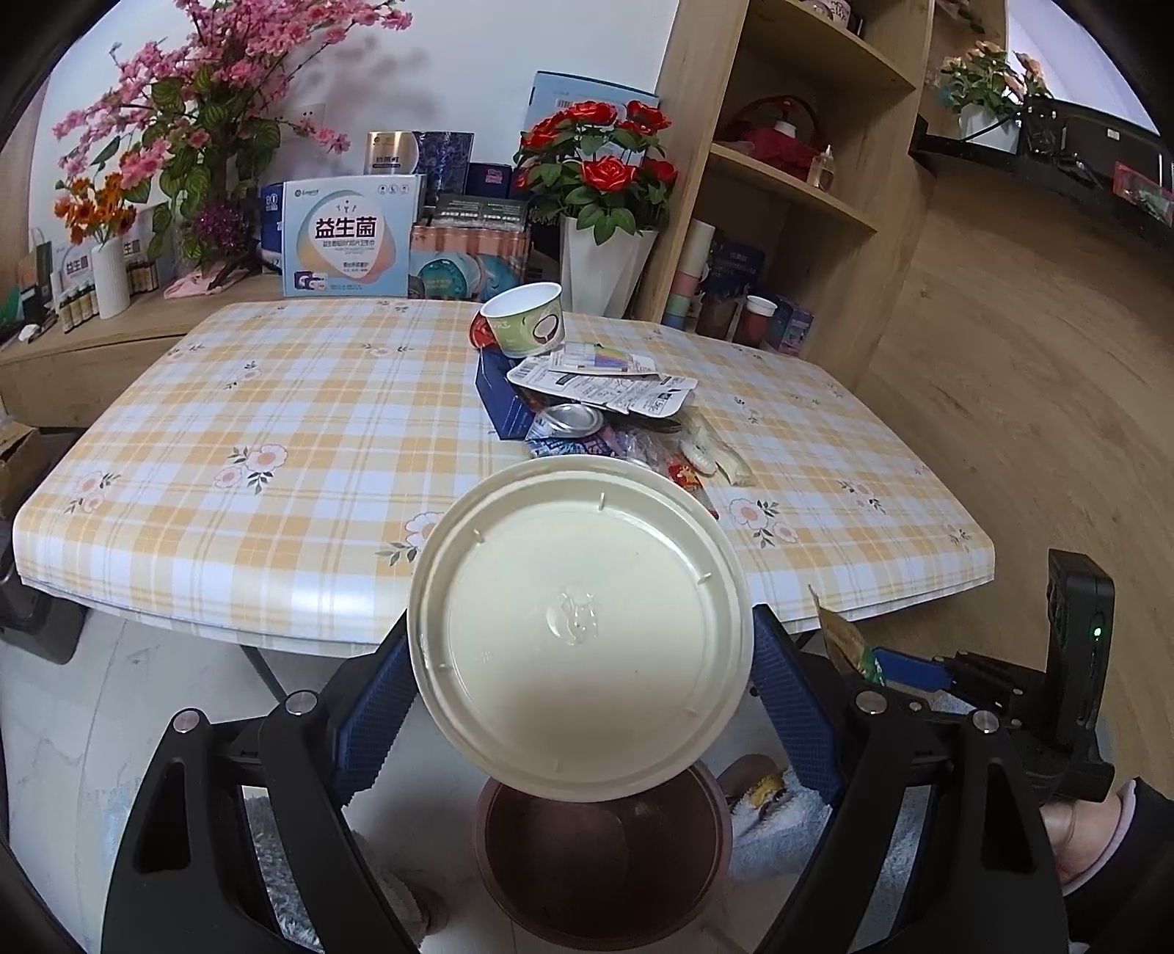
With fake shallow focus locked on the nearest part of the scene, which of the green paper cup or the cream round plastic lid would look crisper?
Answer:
the cream round plastic lid
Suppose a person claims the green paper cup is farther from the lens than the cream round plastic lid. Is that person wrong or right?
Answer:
right
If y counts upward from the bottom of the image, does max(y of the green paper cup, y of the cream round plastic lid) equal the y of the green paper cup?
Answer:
yes
